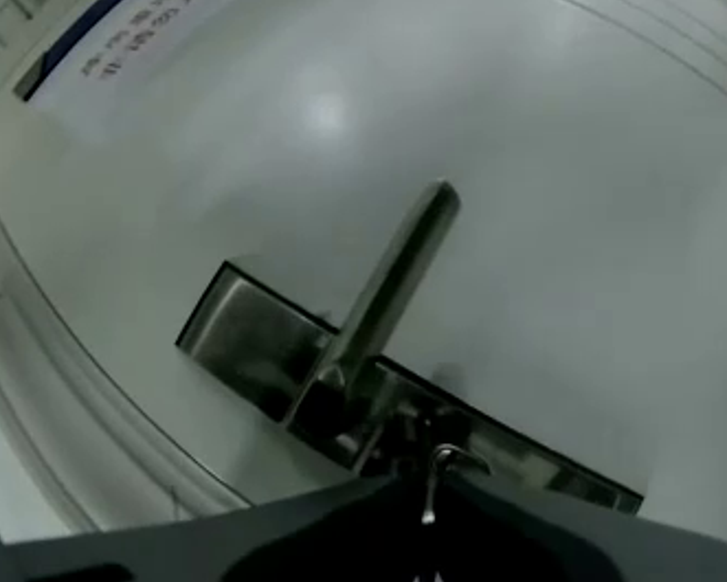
Work out how far point (510, 130) is from the camera's viewpoint. Roughly is fine. Answer in a sentence.
It's 9 in away.

For this image, determine the depth of point (523, 442). Roughly is fine. Tell me briefly.
7 in, roughly.

Is it point (558, 178) or point (157, 110) that's farther from the camera? Answer in a sentence.
It's point (157, 110).

Report the point-to-point distance between point (157, 110) and point (387, 132). Roughly is fine. Tell me briefly.
Straight line: 10 in.

please estimate depth for point (475, 31)
Roughly is fine. Tell me briefly.
Depth: 11 in.

